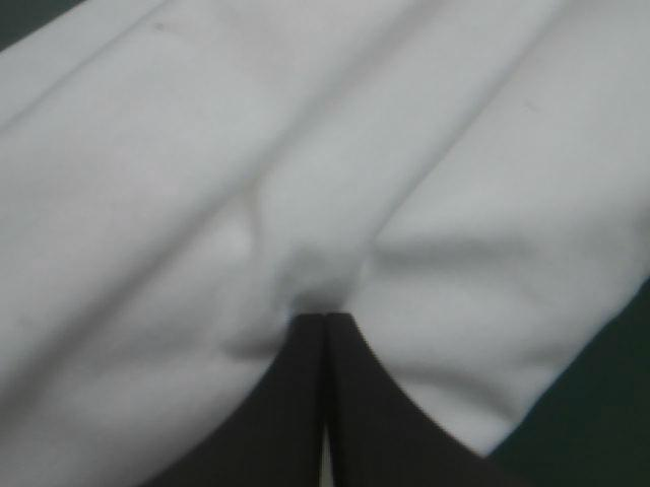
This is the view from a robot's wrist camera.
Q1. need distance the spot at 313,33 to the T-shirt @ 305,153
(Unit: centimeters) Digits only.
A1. 2.8

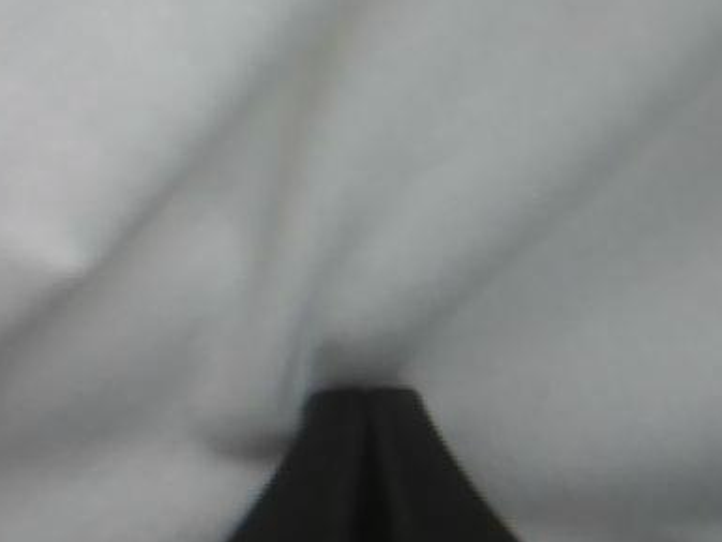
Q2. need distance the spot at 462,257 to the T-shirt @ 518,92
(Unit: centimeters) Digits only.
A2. 2.3

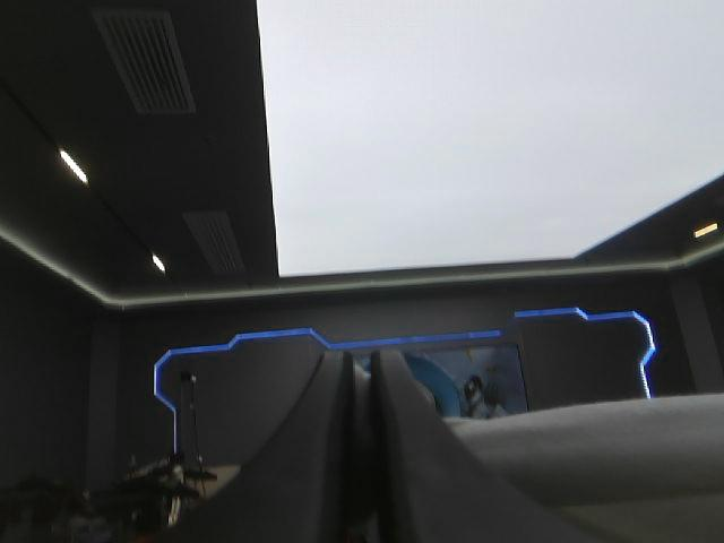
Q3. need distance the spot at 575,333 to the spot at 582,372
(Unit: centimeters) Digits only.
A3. 43.3

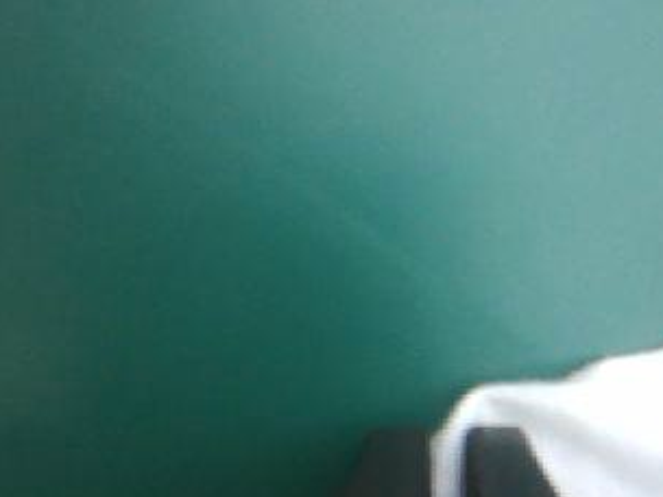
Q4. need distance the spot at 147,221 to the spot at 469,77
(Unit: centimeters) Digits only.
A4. 3.7

